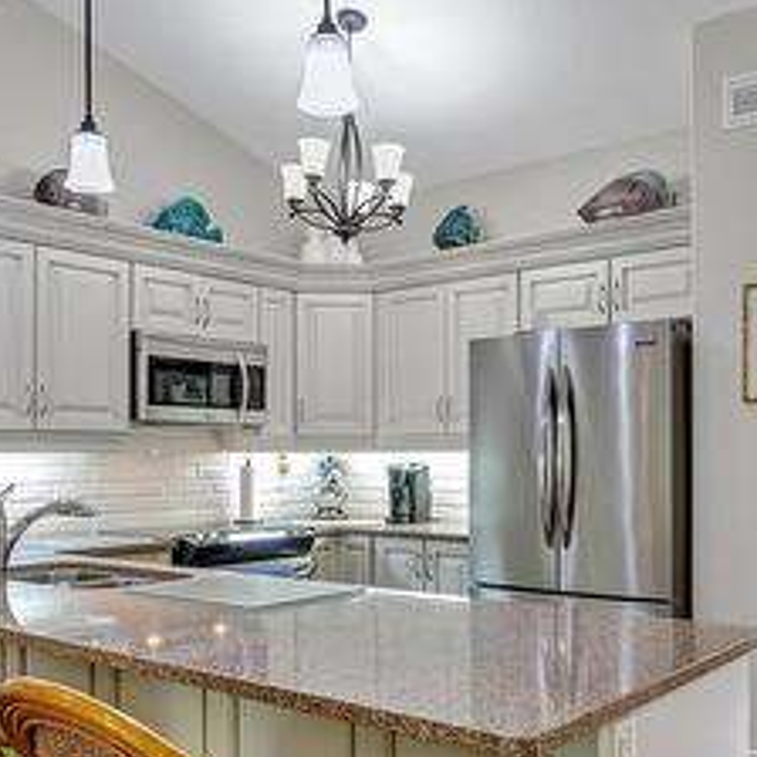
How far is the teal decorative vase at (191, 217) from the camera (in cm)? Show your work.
Edges: (151, 219), (223, 235)
Physical size ≈ 37.0 cm
Apparent size = √((223 - 151)² + (235 - 219)²) = 74 px
Focal length ≈ 980 px
Distance from the camera = focal length × physical size / apparent size = 980 × 37.0 / 74 = 490.0 cm
